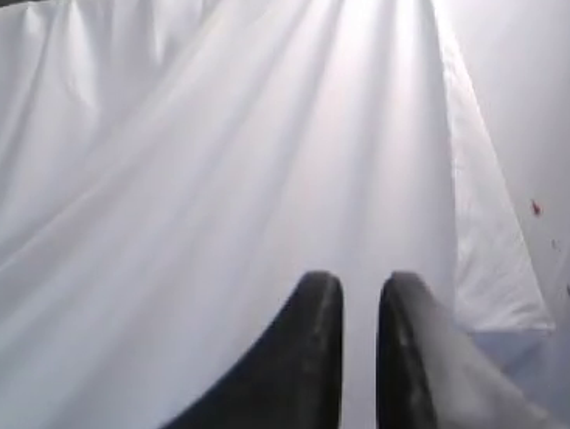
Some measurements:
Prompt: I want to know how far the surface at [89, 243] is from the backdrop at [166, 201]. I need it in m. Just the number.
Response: 0.14

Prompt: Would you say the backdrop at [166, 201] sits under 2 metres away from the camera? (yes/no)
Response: Yes.

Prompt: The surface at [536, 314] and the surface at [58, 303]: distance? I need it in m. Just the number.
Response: 0.75

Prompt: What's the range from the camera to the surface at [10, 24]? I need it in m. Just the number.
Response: 1.32

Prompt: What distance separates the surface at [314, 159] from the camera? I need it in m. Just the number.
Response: 1.21

